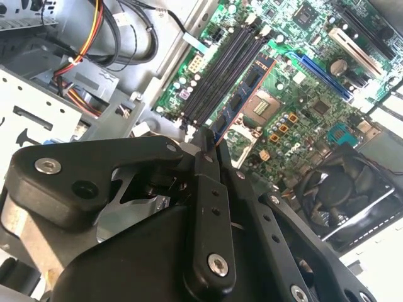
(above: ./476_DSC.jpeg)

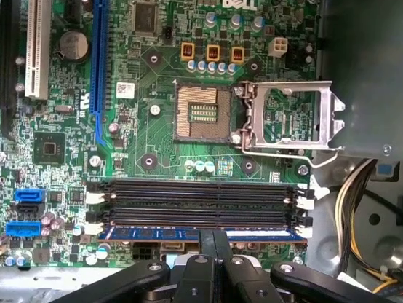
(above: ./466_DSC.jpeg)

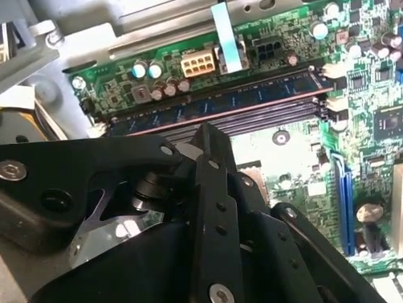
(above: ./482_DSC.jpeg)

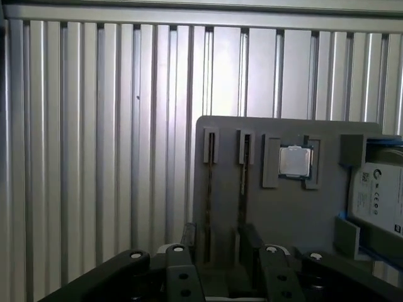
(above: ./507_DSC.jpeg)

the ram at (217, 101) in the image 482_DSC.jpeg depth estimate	18.2 cm
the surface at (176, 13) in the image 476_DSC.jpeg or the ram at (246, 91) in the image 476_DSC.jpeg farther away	the surface at (176, 13) in the image 476_DSC.jpeg
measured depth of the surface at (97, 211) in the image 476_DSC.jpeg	6.7 cm
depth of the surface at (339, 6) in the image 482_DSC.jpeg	17.4 cm
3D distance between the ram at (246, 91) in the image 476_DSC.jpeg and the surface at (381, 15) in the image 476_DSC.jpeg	25.3 cm
